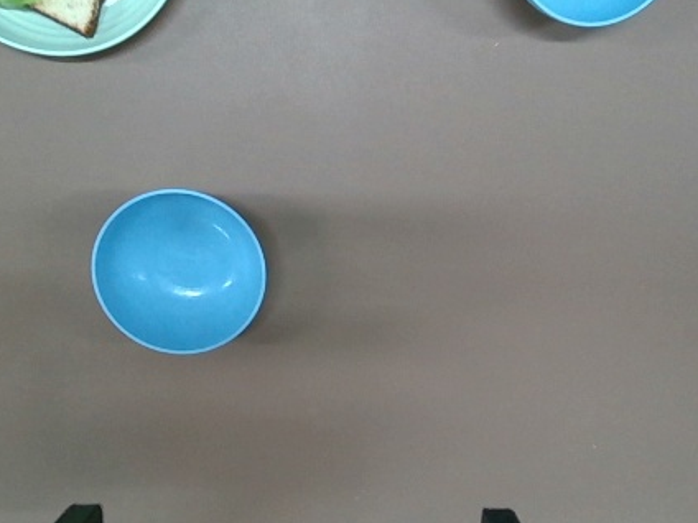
Let me know whether the spot at pixel column 158, row 300 is farther from the camera than 300mm.
Answer: Yes.
In this photo, does the spot at pixel column 209, row 240 lie less than 1000mm from the point the shot was taken from?
Answer: Yes.
Give me the range from the camera to the spot at pixel column 167, row 64. Report lengths in mm. Leave out the unit.
Answer: 501
Length of the straight line joining the spot at pixel column 209, row 240 and the spot at pixel column 158, row 300 (mm)? Leave out the unit.
Answer: 66
Which one is less deep in the scene, the spot at pixel column 414, row 13 or the spot at pixel column 479, row 337?
Answer: spot at pixel column 414, row 13
Compute the depth of the spot at pixel column 267, row 194 in camera coordinates. Report lengths in mm. Leave out the unit.
Answer: 535
